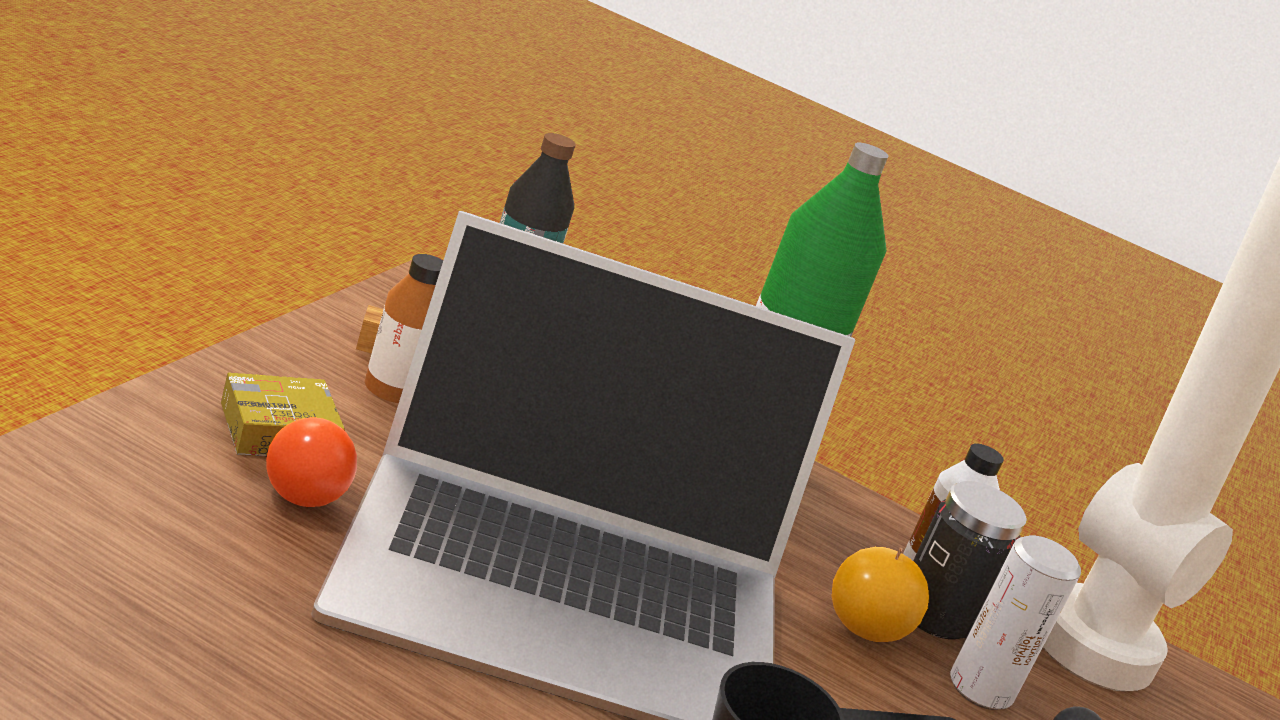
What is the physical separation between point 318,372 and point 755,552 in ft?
1.326

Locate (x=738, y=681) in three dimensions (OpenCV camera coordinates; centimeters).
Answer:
(6.4, 20.9, 104.8)

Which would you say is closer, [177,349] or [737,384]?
[737,384]

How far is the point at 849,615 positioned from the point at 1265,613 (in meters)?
2.532

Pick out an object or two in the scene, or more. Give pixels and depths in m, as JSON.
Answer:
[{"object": "laptop", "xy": [587, 478], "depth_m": 1.283}, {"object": "can", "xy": [1015, 622], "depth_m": 1.206}]

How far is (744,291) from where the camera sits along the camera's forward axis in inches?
163.24

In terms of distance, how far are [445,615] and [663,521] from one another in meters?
0.235

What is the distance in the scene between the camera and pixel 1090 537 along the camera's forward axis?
4.328ft

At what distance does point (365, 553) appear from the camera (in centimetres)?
115.2

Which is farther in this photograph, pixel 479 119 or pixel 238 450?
pixel 479 119

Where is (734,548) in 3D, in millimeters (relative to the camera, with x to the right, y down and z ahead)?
(76, 151, 1293)

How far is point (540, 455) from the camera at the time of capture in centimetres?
128.0

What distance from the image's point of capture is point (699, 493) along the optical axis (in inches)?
50.68

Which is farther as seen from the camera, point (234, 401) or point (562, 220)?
point (562, 220)

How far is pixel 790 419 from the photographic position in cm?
128.3

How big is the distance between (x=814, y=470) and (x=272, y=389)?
0.514m

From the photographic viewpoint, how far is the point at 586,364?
127.4cm

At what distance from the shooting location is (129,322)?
306.6 cm
